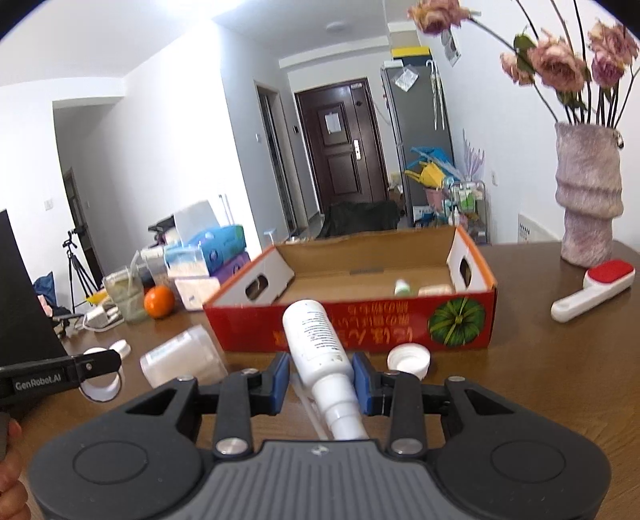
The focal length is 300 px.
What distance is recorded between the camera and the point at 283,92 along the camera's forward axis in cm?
379.5

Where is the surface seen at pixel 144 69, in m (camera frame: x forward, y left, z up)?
(2.228, 2.014, 2.501)

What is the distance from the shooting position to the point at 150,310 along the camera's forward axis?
516 millimetres

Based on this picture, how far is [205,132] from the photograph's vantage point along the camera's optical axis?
2500mm

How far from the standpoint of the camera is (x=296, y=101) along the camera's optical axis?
13.663 feet

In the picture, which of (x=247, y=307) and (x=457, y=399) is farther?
(x=247, y=307)

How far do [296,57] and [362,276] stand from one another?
4.689 m

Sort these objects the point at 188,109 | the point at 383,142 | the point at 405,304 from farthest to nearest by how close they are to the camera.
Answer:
the point at 383,142 > the point at 188,109 > the point at 405,304

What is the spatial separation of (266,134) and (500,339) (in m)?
3.695

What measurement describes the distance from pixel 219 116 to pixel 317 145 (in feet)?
7.668

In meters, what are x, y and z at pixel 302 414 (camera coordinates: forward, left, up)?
(0.261, 0.018, -0.117)

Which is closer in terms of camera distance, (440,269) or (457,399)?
(457,399)

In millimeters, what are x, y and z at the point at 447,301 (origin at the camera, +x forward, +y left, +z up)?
(265, -119, -12)

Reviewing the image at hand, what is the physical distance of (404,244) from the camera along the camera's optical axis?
48.2 cm

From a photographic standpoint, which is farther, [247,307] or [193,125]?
[193,125]

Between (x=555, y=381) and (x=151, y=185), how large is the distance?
3.677 metres

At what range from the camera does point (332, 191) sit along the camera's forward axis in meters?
4.758

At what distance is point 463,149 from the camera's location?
2.119m

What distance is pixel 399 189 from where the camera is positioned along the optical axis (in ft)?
13.266

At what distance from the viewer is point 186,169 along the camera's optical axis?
271.4 centimetres

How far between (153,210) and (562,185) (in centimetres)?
366.7

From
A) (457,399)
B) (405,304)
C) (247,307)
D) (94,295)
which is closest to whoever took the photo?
(457,399)

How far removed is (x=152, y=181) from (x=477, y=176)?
128.32 inches
